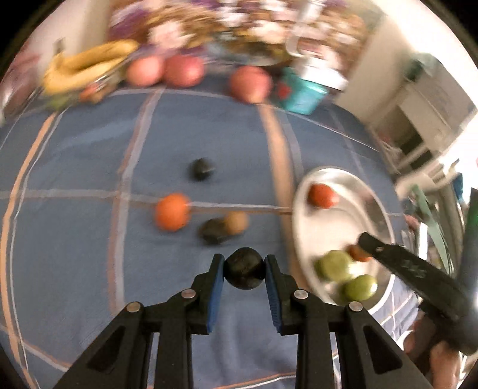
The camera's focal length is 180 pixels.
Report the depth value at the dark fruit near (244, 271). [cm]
Maybe 11.0 cm.
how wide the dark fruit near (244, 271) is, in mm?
My estimate is 27 mm.
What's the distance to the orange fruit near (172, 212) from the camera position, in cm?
Approximately 16.1 cm.
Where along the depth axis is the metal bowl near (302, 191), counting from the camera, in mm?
I'd estimate 214 mm.
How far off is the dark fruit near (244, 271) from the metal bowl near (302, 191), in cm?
I get 14.1 cm.
